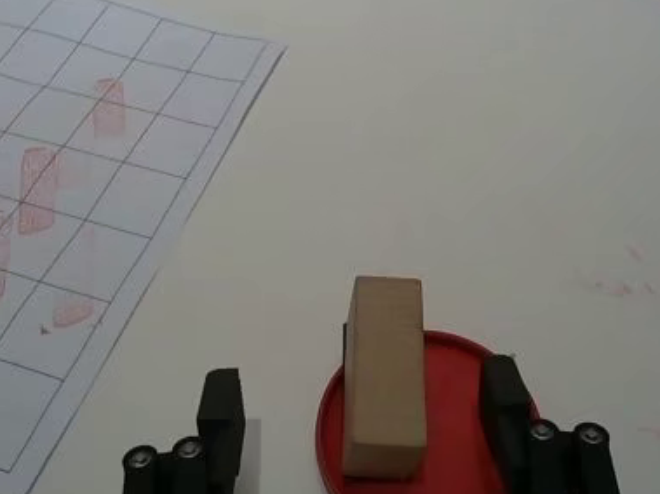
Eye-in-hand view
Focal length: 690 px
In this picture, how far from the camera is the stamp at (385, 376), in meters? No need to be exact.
About 0.17 m.

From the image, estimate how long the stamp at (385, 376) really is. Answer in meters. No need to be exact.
About 0.05 m.

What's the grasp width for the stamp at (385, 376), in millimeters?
About 21 mm.

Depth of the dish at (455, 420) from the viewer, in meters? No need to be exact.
About 0.20 m.

